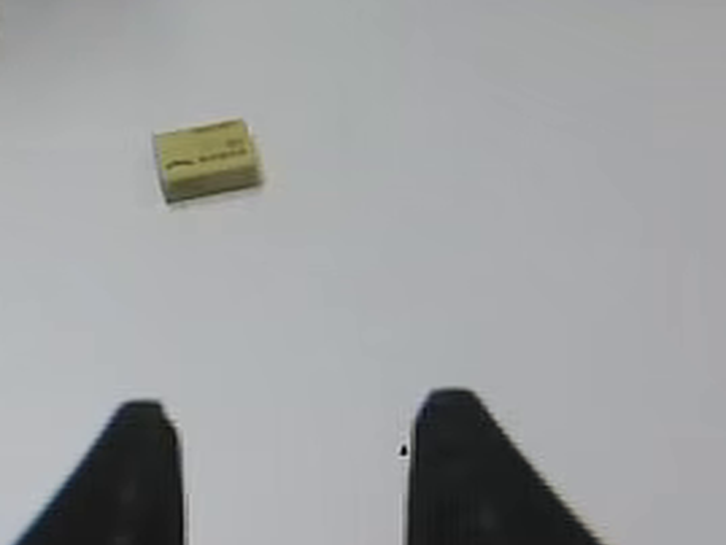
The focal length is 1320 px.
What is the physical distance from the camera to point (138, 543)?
0.092m

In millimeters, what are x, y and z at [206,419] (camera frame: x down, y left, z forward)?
(42, 45, 376)

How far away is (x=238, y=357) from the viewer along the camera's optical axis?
388 mm

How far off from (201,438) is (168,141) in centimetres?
10.4

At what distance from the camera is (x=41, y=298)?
39.8 centimetres

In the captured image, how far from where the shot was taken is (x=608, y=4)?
484mm

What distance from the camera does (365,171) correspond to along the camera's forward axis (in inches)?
17.02

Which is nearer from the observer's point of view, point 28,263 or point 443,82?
point 28,263

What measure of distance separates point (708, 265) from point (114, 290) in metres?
0.183

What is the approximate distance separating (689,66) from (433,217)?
115mm

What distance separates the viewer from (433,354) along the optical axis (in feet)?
1.285

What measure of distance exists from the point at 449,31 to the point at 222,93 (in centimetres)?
8.6

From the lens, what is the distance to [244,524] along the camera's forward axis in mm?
358

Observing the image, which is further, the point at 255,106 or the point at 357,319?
the point at 255,106

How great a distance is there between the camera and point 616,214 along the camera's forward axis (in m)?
0.426

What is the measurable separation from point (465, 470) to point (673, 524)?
0.905ft

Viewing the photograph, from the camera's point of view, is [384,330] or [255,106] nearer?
[384,330]

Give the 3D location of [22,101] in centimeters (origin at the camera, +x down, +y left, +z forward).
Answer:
(-5.8, 11.6, 44.5)

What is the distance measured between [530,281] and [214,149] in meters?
0.108

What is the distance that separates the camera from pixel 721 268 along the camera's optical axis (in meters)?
0.415

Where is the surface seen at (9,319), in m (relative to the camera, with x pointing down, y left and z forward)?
(0.014, 0.106, 0.393)
